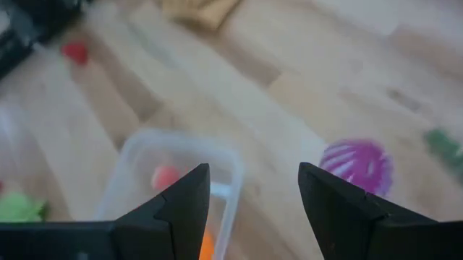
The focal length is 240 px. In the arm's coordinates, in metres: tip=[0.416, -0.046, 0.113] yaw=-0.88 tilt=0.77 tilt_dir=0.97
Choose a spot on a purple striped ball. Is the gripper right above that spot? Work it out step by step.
Purple striped ball: at (359, 162)
Spot straight below the gripper: (277, 198)
Error right in the image ≈ 0.064 m
Error up in the image ≈ 0.020 m
Image right, in the arm's axes = (cos(yaw), sin(yaw)) = (cos(-0.88), sin(-0.88)) = (0.637, -0.771)
Image up, in the arm's axes = (-sin(yaw), cos(yaw)) = (0.771, 0.637)
Move = error right * image right + error up * image up = 0.064 * (0.637, -0.771) + 0.020 * (0.771, 0.637) = (0.056, -0.037) m
Target = tip + move = (0.416, -0.046) + (0.056, -0.037) = (0.472, -0.083) m
Length of the move = sqrt(0.056^2 + (-0.037)^2) = 0.067 m
Lined up (within 0.02 m)? 0.067 >= 0.02, so no
